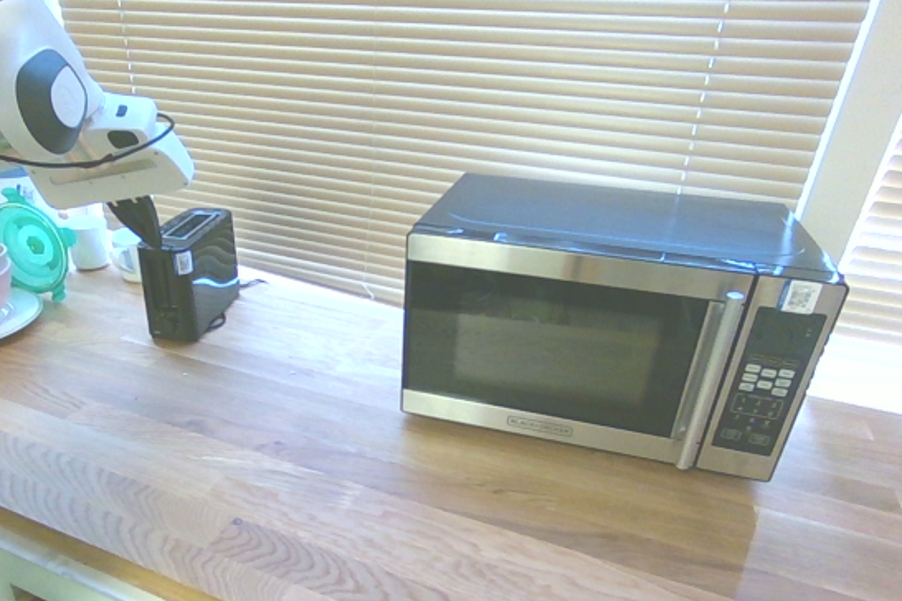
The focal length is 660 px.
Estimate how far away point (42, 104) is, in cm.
61.1
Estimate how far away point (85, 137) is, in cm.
72.8
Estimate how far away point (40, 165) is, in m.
0.786
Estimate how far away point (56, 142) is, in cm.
63.8
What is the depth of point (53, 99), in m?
0.621
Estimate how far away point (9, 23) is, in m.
0.619
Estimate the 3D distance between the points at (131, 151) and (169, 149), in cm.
4.2
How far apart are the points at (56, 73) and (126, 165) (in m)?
0.164
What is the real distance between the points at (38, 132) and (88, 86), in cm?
12.7
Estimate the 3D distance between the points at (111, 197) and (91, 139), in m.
0.103
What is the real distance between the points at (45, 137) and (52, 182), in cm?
20.1
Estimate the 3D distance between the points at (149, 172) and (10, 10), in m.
0.213
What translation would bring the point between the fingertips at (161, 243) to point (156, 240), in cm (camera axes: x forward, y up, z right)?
-2.1, 0.0, 0.0
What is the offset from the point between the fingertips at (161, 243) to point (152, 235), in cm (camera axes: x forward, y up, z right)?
-2.9, 0.5, -0.2
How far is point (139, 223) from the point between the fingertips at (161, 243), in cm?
5.1
